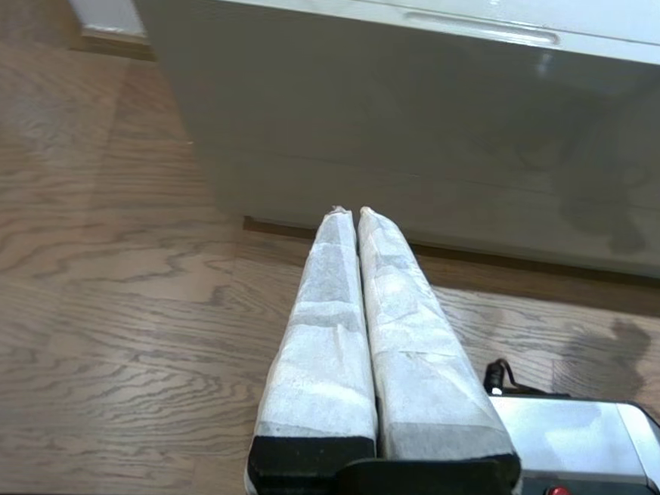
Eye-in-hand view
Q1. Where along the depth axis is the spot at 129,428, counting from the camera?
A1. It's about 825 millimeters away.

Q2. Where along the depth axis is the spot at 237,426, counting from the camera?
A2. It's about 836 millimeters away.

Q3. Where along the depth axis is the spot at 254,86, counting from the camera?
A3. It's about 480 millimeters away.

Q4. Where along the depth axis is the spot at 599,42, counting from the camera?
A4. It's about 392 millimeters away.

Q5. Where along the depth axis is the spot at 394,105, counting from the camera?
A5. It's about 488 millimeters away.

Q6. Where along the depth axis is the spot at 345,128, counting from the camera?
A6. It's about 540 millimeters away.

